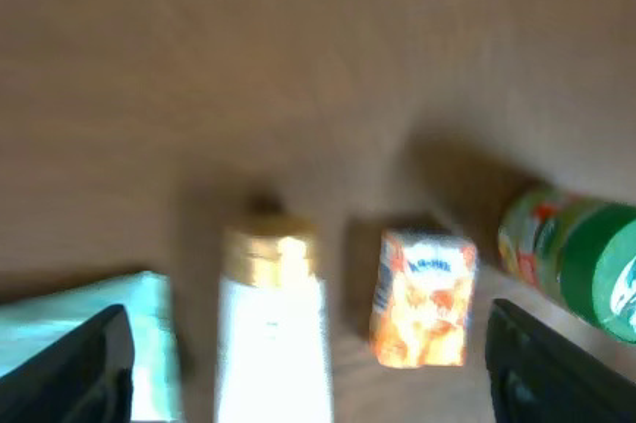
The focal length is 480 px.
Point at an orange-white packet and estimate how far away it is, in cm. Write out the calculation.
Location: (419, 318)
Edge pixels: (415, 366), (430, 234)
Span in the image = sqrt((430 - 415)^2 + (366 - 234)^2) = 133 px
Real span ≈ 7.8 cm
Distance from the camera = focal length * real span / span in the image = 480 * 7.8 / 133 = 28.2 cm
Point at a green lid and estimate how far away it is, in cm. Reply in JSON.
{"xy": [635, 274], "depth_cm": 22.6}
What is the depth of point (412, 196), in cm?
29.3
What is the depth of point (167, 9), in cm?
26.0
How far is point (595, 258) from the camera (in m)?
0.223
